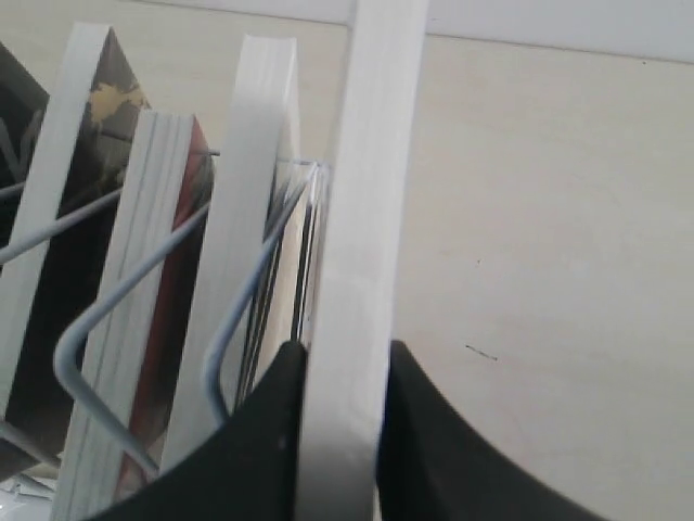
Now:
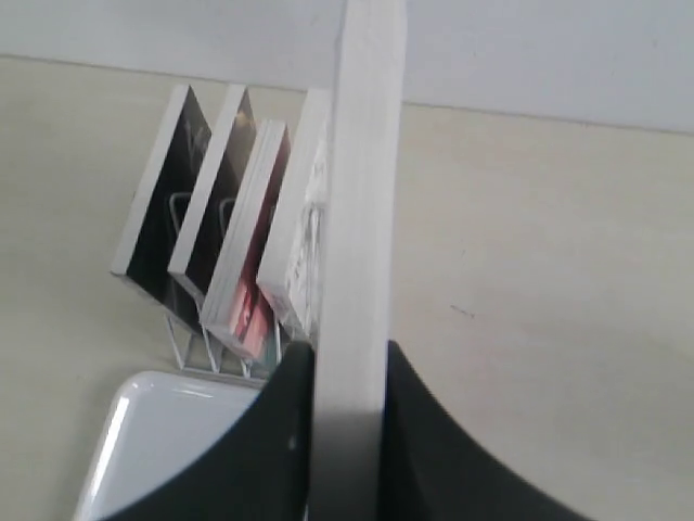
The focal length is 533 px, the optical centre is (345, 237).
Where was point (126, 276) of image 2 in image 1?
out of view
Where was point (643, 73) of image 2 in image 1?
out of view
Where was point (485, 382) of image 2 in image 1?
[516, 456]
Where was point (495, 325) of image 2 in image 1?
[526, 369]
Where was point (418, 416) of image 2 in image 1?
on the gripper
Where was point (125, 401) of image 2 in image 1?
out of view
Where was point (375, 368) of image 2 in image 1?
moved
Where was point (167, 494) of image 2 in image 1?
on the gripper
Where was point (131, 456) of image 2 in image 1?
out of view
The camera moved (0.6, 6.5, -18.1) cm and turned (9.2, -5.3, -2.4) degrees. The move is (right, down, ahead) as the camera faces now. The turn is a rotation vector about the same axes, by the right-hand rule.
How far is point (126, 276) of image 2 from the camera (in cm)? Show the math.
Match in image 1: out of view, so can't triangulate
Depth by eye ≈ 33.6 cm
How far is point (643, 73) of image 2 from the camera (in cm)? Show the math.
Match in image 1: out of view, so can't triangulate
Depth by eye ≈ 50.3 cm
